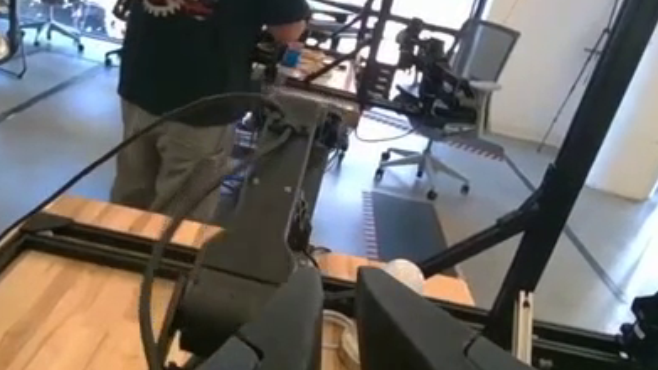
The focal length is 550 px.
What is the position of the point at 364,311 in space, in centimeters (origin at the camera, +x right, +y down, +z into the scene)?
(0.6, 2.2, 9.6)

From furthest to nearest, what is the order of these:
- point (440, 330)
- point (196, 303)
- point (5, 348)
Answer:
1. point (5, 348)
2. point (196, 303)
3. point (440, 330)

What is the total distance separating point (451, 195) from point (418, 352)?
3810mm

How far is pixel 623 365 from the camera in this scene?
2.815 feet

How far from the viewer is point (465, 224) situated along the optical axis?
3394mm

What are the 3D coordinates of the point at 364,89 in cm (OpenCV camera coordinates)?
(14.9, -41.3, 240.9)

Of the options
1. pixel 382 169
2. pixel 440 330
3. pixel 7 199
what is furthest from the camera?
pixel 382 169

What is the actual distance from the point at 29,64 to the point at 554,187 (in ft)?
15.31

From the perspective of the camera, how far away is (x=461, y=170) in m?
4.32

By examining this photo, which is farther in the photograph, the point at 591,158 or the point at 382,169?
the point at 382,169

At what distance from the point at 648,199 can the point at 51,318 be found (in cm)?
500.2

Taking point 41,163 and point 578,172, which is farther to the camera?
point 41,163

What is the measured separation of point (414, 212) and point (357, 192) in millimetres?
379

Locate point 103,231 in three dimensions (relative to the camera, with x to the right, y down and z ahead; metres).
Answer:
(-0.364, 0.075, 0.853)

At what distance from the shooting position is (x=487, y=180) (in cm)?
426.5

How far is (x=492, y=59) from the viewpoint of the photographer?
11.830ft

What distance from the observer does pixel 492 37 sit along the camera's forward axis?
355.6cm

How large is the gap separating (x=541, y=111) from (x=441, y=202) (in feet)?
5.88

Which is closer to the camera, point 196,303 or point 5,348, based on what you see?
point 196,303

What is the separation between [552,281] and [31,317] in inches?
111.66

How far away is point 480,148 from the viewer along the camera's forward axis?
185.33 inches

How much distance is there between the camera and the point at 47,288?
71.6 centimetres

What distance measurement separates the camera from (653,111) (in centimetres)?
426.6
